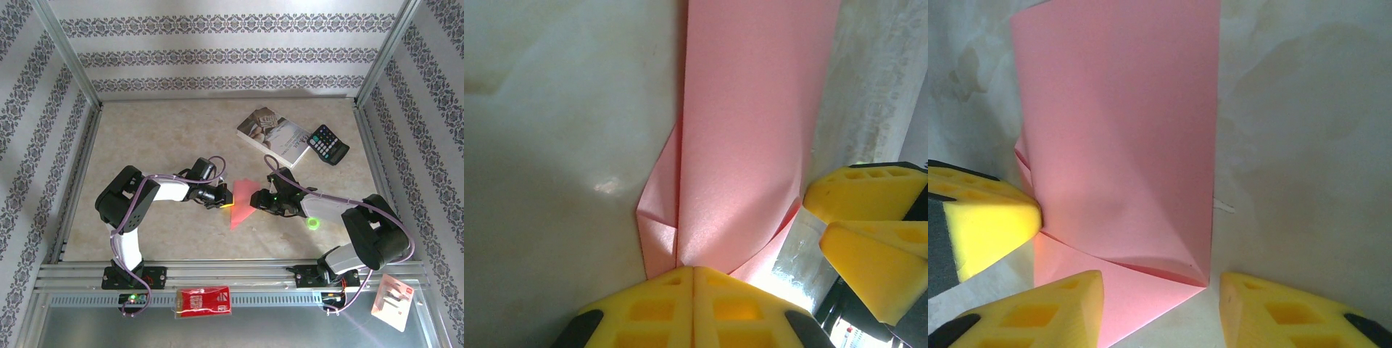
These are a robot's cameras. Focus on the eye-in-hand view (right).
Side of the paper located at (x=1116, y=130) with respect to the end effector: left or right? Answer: left
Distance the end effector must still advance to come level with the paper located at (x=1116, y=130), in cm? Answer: 3.5 cm
